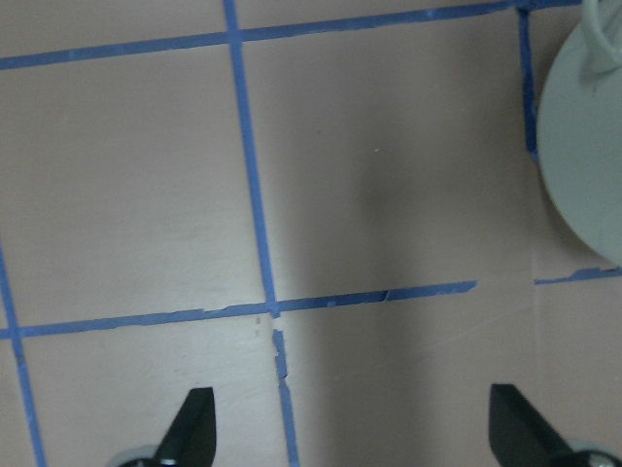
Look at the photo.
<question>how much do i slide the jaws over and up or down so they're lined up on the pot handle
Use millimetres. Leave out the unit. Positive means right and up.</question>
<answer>[194, 164]</answer>
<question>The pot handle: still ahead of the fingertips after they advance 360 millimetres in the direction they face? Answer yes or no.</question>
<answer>No.</answer>
